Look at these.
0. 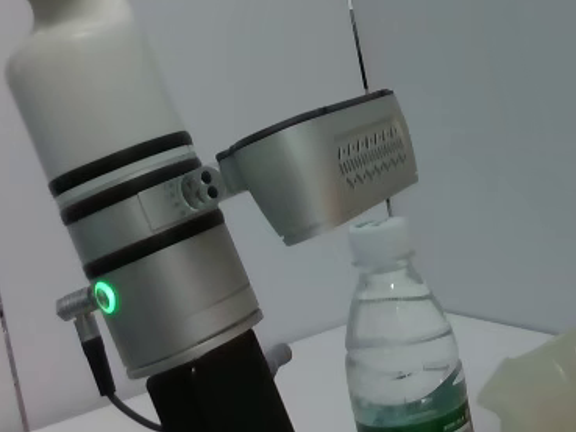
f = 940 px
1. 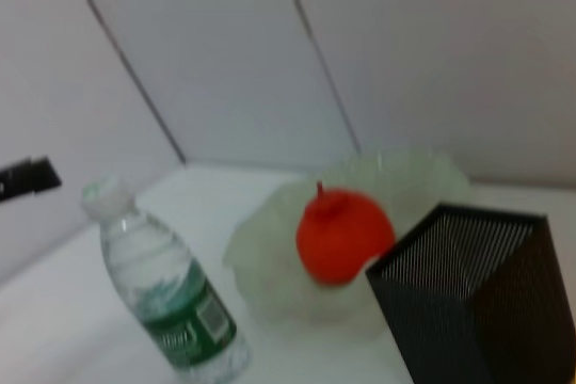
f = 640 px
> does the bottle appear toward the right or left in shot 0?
right
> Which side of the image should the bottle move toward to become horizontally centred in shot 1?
right
